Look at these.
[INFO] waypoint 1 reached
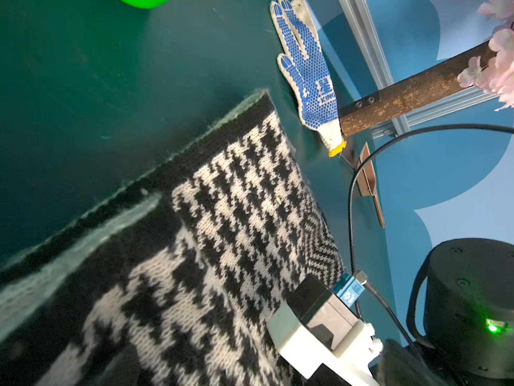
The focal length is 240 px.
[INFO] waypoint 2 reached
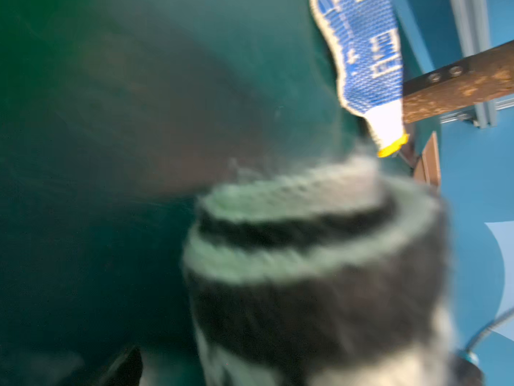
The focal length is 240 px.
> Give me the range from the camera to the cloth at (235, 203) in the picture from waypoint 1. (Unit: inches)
7.1
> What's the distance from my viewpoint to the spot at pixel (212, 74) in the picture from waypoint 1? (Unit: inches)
8.3
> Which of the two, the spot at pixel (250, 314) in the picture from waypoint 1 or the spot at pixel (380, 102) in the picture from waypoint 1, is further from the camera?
spot at pixel (380, 102) in the picture from waypoint 1
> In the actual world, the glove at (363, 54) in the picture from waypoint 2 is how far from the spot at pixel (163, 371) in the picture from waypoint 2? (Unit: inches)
10.3
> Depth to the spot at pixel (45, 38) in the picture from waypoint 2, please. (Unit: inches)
3.4
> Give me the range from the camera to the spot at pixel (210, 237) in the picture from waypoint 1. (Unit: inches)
6.2
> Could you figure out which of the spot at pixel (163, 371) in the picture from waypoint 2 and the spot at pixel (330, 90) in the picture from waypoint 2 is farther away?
spot at pixel (330, 90) in the picture from waypoint 2
